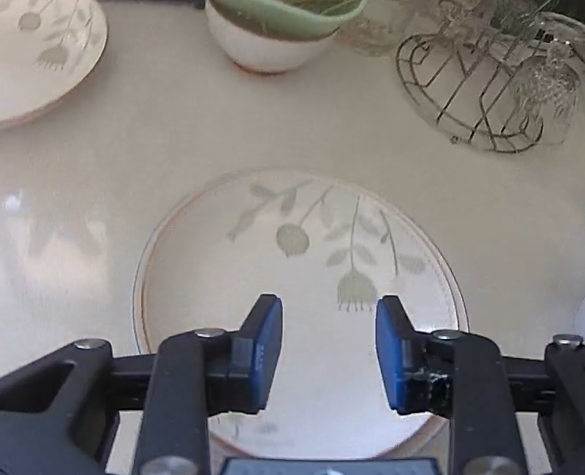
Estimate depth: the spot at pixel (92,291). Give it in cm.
31.9 centimetres
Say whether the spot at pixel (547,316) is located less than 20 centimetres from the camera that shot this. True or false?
false
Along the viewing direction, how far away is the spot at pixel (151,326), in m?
0.294 metres
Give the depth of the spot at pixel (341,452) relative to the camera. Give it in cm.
29.3 centimetres
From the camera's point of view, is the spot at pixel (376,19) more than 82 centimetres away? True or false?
false
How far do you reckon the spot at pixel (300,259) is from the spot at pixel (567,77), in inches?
11.4 inches
